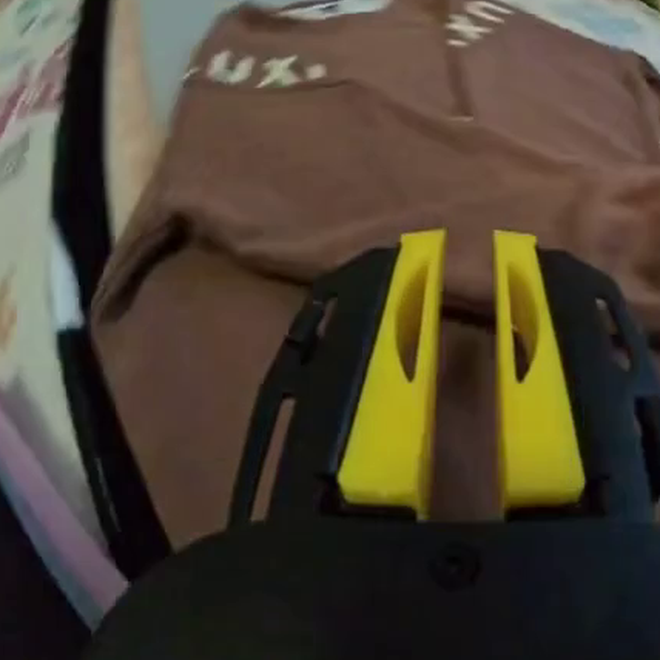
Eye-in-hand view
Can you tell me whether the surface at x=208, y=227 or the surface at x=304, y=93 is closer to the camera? the surface at x=208, y=227
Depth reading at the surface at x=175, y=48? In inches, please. 16.7 inches
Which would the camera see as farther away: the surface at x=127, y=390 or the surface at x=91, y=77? the surface at x=91, y=77
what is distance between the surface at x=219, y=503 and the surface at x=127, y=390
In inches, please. 3.3 inches
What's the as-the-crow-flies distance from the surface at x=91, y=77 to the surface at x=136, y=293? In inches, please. 12.2 inches
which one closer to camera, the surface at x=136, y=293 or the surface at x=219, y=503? the surface at x=219, y=503
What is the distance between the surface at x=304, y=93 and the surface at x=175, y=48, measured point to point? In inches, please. 8.5 inches
